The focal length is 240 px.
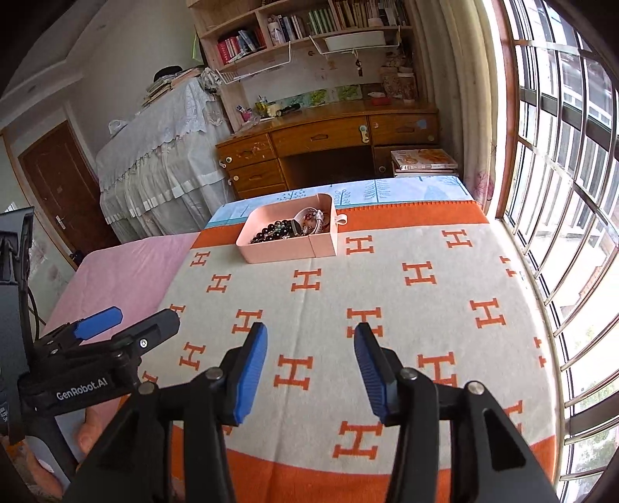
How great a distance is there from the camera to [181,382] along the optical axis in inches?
11.46

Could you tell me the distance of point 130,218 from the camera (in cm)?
153.4

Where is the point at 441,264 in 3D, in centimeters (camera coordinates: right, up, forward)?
(20.0, 0.2, 32.2)

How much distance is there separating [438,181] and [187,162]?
4.230ft

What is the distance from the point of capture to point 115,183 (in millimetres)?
1421

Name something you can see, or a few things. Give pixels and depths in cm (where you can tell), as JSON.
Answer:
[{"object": "H-patterned blanket", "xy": [387, 294], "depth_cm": 31.5}, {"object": "pink tray", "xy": [286, 254], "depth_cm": 40.5}, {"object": "pale watch band", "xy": [320, 218]}, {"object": "black bead bracelet", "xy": [271, 230]}]

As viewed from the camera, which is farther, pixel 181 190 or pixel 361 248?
pixel 181 190

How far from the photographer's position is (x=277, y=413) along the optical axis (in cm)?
23.9

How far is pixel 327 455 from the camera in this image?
0.629ft

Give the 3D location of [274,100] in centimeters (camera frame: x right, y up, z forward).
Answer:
(-25.1, 115.4, 134.4)

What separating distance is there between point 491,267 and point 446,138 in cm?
88.6

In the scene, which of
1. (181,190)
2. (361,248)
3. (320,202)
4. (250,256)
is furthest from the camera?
(181,190)

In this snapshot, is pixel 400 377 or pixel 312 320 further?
pixel 312 320

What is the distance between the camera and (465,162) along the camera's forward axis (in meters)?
0.642

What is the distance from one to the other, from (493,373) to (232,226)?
58.3 centimetres

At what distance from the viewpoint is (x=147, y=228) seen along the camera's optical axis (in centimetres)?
154.9

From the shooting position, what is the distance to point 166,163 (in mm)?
1181

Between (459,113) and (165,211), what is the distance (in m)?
1.798
